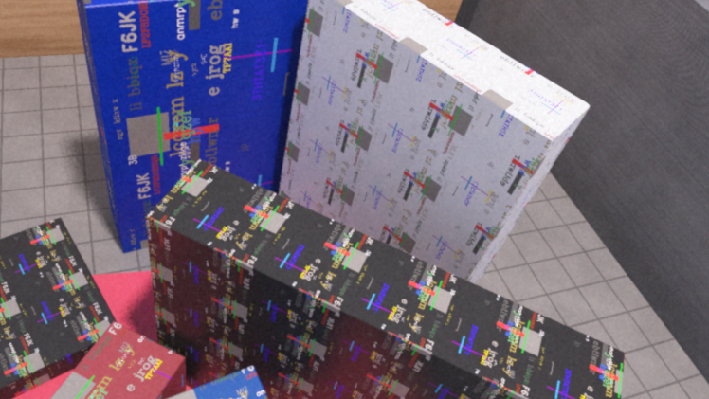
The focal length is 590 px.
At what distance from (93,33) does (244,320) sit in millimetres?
214

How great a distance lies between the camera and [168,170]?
508mm

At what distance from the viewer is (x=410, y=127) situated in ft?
1.37

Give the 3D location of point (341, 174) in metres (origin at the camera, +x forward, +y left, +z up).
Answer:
(0.495, 0.011, 0.021)

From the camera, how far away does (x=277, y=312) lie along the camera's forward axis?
1.167 ft

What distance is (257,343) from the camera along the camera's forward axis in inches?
15.46

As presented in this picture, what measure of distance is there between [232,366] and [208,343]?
1.03 inches

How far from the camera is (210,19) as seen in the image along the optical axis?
416 millimetres

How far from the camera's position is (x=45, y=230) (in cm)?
53.5

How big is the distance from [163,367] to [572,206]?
0.52 m

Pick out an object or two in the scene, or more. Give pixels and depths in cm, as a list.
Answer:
- box [416, 126]: 41.2 cm

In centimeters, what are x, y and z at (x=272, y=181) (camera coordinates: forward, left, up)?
(58.6, 8.2, 1.8)

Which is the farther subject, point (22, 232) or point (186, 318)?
point (22, 232)

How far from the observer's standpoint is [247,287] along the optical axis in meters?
0.35

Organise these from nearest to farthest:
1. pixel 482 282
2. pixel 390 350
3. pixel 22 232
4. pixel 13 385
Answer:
pixel 390 350 < pixel 13 385 < pixel 22 232 < pixel 482 282

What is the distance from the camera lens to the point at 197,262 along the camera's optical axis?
35.4cm

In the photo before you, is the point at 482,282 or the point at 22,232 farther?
the point at 482,282

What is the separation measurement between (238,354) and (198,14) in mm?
241
